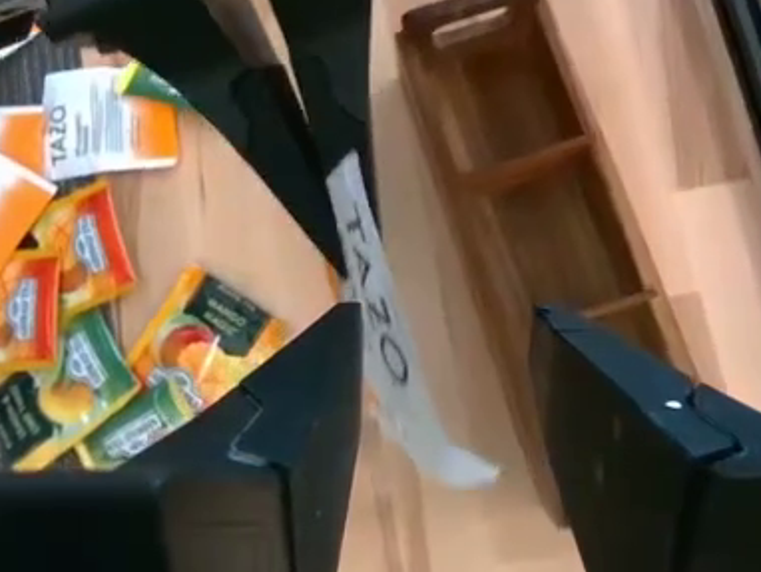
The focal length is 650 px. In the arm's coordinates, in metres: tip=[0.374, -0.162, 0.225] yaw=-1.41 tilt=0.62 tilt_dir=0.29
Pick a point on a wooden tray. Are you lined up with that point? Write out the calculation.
Wooden tray: pixel (530, 172)
Going straight down, the gripper lands at: (458, 374)
Error right in the picture ~ 0.038 m
Error up in the picture ~ 0.097 m
Picture right, in the arm's axes = (cos(yaw), sin(yaw)) = (cos(-1.41), sin(-1.41)) = (0.160, -0.987)
Picture up, in the arm's axes = (-sin(yaw), cos(yaw)) = (0.987, 0.160)
Move = error right * picture right + error up * picture up = 0.038 * (0.160, -0.987) + 0.097 * (0.987, 0.160) = (0.102, -0.022) m
New position = tip + move = (0.374, -0.162) + (0.102, -0.022) = (0.476, -0.184) m
Distance to move = sqrt(0.102**2 + (-0.022)**2) = 0.104 m
Lined up (within 0.02 m)? 0.104 >= 0.02, so no
